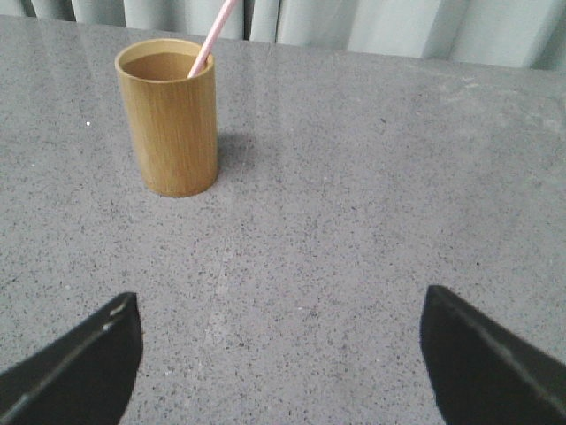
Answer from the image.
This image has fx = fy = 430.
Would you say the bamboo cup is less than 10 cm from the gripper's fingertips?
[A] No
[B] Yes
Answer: A
